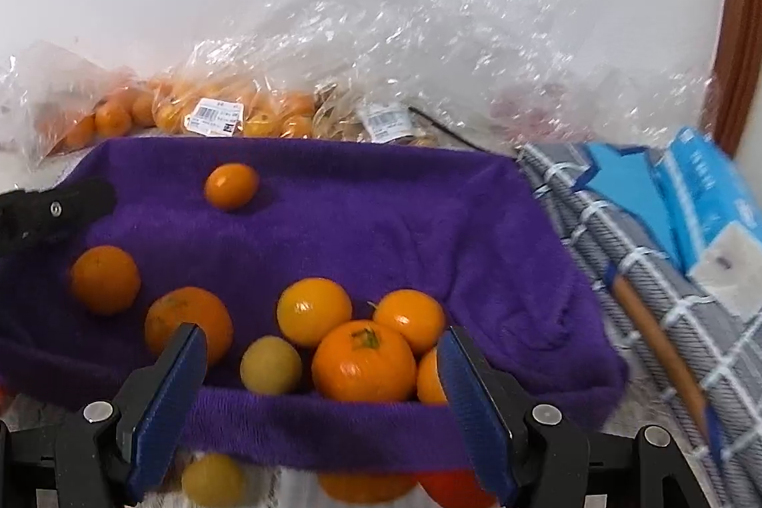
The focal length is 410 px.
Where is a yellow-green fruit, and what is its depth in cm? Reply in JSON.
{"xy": [272, 369], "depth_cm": 16.4}
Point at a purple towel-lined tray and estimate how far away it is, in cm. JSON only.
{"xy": [372, 218], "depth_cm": 27.8}
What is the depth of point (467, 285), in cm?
22.5
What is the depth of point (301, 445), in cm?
14.2
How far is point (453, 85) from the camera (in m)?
0.367
